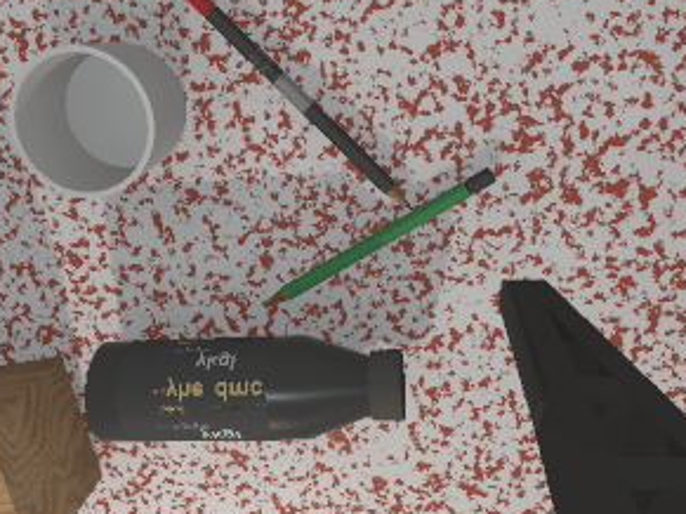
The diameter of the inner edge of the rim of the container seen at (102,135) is 5.6 centimetres.
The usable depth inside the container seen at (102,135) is 4.0 centimetres.
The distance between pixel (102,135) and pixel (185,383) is 11.5 centimetres.
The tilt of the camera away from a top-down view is 21°.
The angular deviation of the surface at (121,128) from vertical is 90°.
